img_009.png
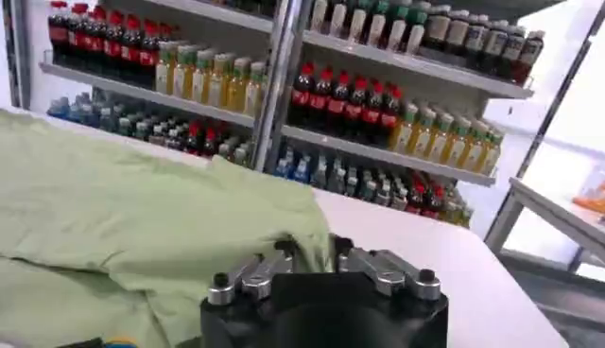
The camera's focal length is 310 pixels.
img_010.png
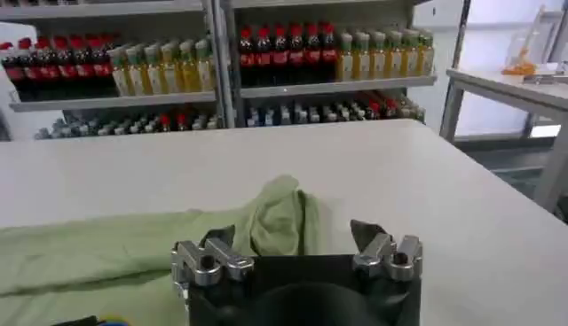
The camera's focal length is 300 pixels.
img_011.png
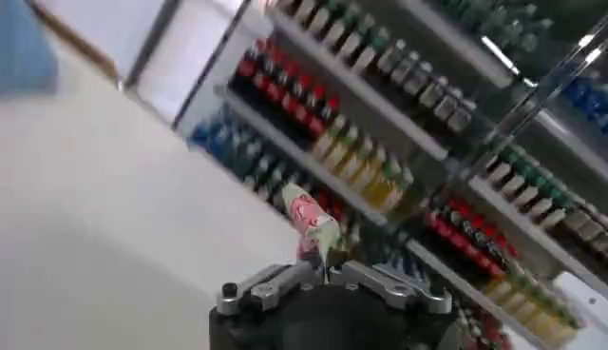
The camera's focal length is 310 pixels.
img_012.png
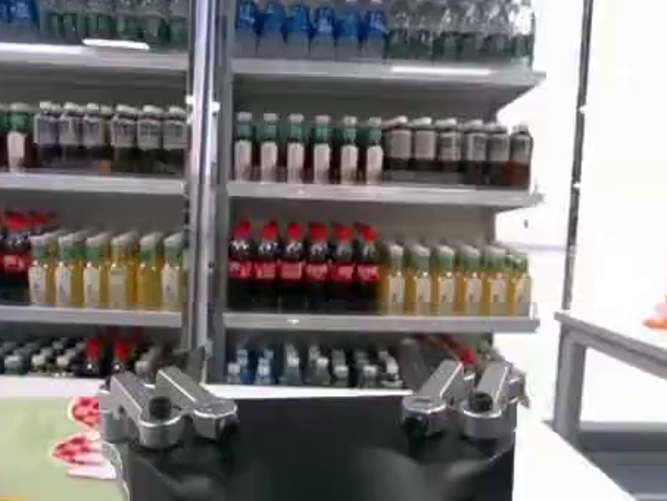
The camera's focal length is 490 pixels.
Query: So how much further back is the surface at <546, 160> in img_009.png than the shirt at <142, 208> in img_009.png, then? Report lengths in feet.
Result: 4.9
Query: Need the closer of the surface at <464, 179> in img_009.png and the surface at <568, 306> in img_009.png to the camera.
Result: surface at <464, 179> in img_009.png
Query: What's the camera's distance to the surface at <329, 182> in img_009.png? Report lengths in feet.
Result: 4.3
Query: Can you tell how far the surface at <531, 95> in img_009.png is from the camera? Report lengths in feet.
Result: 3.8
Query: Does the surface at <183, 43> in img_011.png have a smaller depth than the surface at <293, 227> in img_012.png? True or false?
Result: false
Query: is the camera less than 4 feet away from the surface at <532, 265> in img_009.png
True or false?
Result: false
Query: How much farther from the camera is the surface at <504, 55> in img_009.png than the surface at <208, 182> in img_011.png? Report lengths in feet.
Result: 2.0
